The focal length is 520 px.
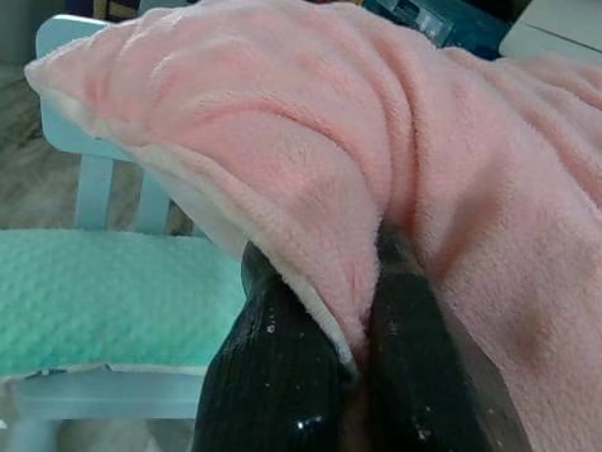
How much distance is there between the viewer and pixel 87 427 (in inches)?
34.70

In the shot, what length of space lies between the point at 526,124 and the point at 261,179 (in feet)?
0.238

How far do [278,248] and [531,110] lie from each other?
0.095 m

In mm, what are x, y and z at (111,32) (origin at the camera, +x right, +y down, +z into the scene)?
(-50, -51, 132)

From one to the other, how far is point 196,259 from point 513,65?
2.094ft

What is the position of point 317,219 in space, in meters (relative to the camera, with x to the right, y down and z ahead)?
(0.002, -0.001, 0.072)

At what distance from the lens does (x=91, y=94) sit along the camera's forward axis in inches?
4.85

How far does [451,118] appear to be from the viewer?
0.346 feet

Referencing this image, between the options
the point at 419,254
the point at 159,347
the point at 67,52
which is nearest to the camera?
the point at 419,254

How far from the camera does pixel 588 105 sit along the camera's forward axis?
138mm

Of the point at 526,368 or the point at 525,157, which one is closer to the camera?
the point at 526,368

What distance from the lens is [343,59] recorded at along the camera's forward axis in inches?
4.19

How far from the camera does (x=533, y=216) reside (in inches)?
3.65

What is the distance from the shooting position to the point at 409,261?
0.074m

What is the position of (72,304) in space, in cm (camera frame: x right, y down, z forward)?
(-27.2, 9.4, 61.0)

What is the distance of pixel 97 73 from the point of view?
125mm

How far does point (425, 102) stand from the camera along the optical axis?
105 mm

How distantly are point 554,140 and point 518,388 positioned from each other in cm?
7.0

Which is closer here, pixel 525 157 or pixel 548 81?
pixel 525 157

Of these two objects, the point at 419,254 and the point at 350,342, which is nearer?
the point at 350,342

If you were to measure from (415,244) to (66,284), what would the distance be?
2.041ft

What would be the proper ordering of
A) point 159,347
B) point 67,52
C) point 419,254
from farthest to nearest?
point 159,347 > point 67,52 > point 419,254

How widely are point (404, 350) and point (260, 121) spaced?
4.5 centimetres
